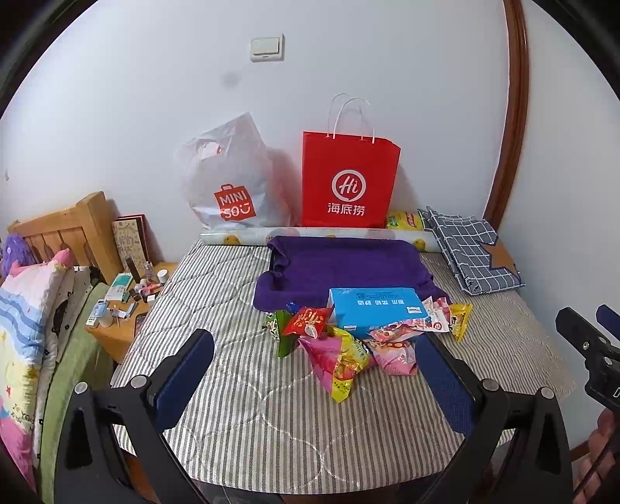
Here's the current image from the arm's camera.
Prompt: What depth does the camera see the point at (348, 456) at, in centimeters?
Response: The camera is separated from the point at (348, 456) by 21.5 centimeters.

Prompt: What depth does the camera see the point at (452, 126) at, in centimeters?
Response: The camera is separated from the point at (452, 126) by 55.4 centimeters.

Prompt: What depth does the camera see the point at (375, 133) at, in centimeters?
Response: The camera is separated from the point at (375, 133) by 58.3 centimeters.

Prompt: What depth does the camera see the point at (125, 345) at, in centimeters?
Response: The camera is separated from the point at (125, 345) by 49.4 centimeters.

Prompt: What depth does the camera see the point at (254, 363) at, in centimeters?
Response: The camera is separated from the point at (254, 363) by 32.1 centimeters.

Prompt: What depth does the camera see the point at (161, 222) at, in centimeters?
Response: The camera is separated from the point at (161, 222) by 71.0 centimeters.

